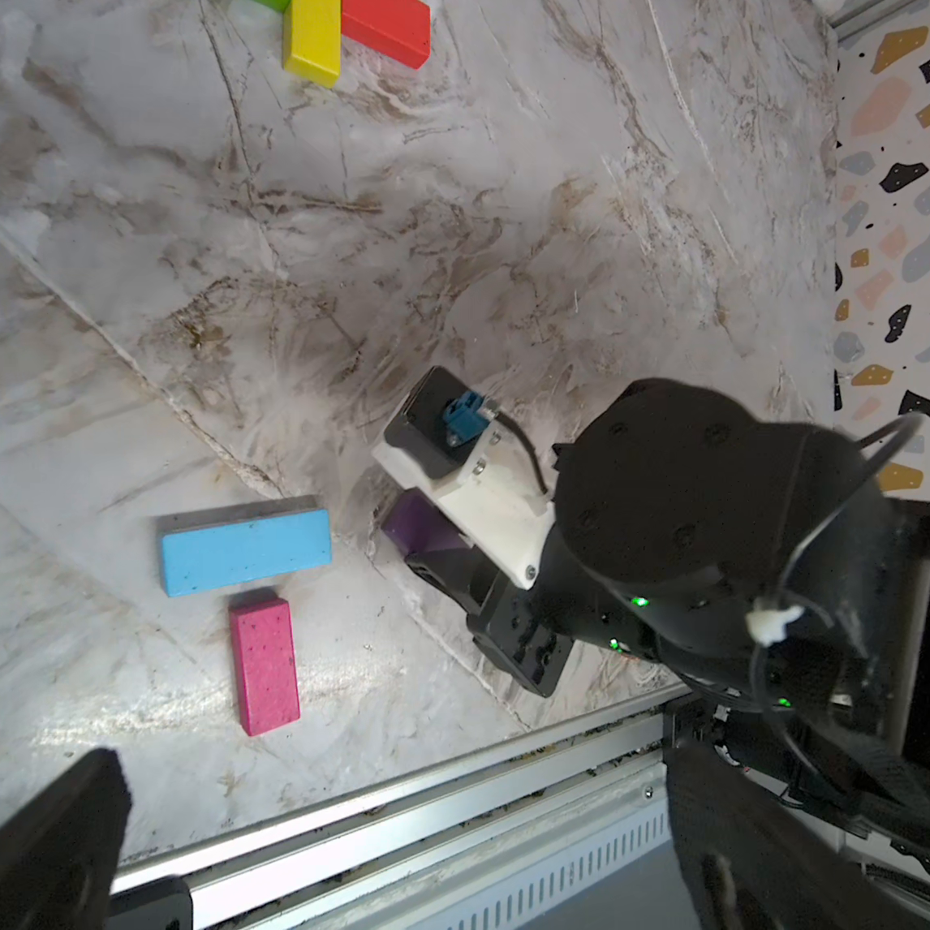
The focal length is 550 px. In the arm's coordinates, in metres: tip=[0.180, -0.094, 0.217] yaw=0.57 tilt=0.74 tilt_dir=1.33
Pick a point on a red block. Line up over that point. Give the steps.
Red block: pixel (387, 25)
Going straight down, the gripper lands at: (168, 582)
Error right in the image ≈ 0.117 m
Error up in the image ≈ 0.292 m
Image right, in the arm's axes = (cos(yaw), sin(yaw)) = (cos(0.57), sin(0.57)) = (0.842, 0.540)
Image up, in the arm's axes = (-sin(yaw), cos(yaw)) = (-0.540, 0.842)
Move = error right × image right + error up × image up = 0.117 × (0.842, 0.540) + 0.292 × (-0.540, 0.842) = (-0.059, 0.309) m
New position = tip + move = (0.180, -0.094) + (-0.059, 0.309) = (0.121, 0.215) m
Distance to move = √((-0.059)² + 0.309²) = 0.315 m
Lined up before the move (within 0.02 m)? 0.315 ≥ 0.02, so no
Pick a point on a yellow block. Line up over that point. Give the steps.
Yellow block: pixel (312, 19)
Going straight down, the gripper lands at: (168, 582)
Error right in the image ≈ 0.070 m
Error up in the image ≈ 0.276 m
Image right, in the arm's axes = (cos(yaw), sin(yaw)) = (cos(0.57), sin(0.57)) = (0.842, 0.540)
Image up, in the arm's axes = (-sin(yaw), cos(yaw)) = (-0.540, 0.842)
Move = error right × image right + error up × image up = 0.070 × (0.842, 0.540) + 0.276 × (-0.540, 0.842) = (-0.090, 0.270) m
New position = tip + move = (0.180, -0.094) + (-0.090, 0.270) = (0.090, 0.176) m
Distance to move = √((-0.090)² + 0.270²) = 0.285 m
Lined up before the move (within 0.02 m)? 0.285 ≥ 0.02, so no
